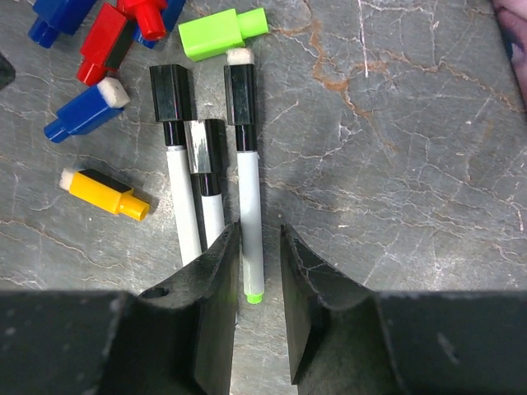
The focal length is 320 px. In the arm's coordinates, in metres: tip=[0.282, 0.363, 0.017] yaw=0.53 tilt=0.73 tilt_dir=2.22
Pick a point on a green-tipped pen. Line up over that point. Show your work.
Green-tipped pen: pixel (249, 206)
Spot straight below the gripper: (259, 234)
Error right in the picture ≈ -0.004 m
Error up in the picture ≈ 0.014 m
Picture right, in the arm's axes = (cos(yaw), sin(yaw)) = (cos(0.53), sin(0.53)) = (0.863, 0.506)
Picture up, in the arm's axes = (-sin(yaw), cos(yaw)) = (-0.506, 0.863)
Move = error right · picture right + error up · picture up = -0.004 · (0.863, 0.506) + 0.014 · (-0.506, 0.863) = (-0.011, 0.010) m
Goal = tip + move = (0.282, 0.363) + (-0.011, 0.010) = (0.271, 0.373) m
Length of the move = √((-0.011)² + 0.010²) = 0.015 m
Lined up already (within 0.02 m)? 0.015 < 0.02, so yes
